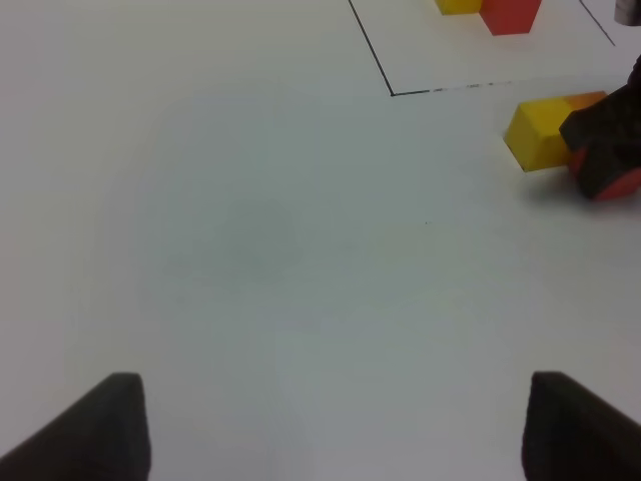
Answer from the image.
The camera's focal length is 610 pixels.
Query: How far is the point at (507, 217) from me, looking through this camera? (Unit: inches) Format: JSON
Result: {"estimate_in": 17.9}
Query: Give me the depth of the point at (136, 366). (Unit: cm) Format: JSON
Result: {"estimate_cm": 37.6}
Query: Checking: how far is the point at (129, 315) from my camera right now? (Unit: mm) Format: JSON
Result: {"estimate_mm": 396}
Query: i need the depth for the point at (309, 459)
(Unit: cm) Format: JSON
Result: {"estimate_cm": 34.7}
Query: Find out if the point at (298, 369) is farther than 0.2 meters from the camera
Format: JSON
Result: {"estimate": true}
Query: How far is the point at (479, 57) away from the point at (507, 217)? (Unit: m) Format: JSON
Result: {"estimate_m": 0.186}
